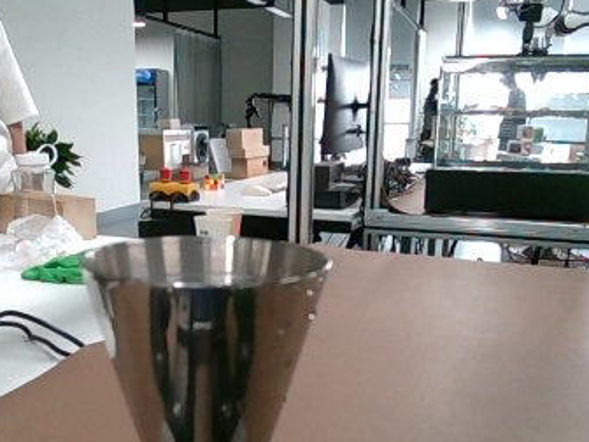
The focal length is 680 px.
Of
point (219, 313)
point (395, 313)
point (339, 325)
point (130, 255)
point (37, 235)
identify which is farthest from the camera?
point (37, 235)

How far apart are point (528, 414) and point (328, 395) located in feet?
0.598

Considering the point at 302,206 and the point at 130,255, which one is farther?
the point at 302,206

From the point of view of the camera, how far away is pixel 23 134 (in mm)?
2170

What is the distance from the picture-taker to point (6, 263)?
1.220 metres

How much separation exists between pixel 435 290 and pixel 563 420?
18.40 inches

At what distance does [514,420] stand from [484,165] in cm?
146.0

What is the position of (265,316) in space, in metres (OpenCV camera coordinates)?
(-0.005, 0.015, 0.107)

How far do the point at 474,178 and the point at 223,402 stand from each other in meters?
1.851

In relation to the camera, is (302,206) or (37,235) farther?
(302,206)

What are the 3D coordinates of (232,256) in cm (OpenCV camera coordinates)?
(-1.3, 0.8, 14.2)

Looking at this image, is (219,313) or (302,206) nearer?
(219,313)

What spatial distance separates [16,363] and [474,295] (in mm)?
659

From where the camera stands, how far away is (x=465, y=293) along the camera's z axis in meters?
1.049

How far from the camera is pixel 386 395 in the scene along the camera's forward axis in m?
0.649

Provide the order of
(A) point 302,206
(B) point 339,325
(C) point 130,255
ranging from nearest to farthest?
(C) point 130,255 < (B) point 339,325 < (A) point 302,206

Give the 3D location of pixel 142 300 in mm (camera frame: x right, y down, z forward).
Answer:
(-24, 13, 105)

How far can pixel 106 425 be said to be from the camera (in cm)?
56.5

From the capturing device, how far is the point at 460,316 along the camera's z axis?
0.927 meters

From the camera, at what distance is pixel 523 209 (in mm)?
1865

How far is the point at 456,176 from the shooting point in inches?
74.78

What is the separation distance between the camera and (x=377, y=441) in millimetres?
554
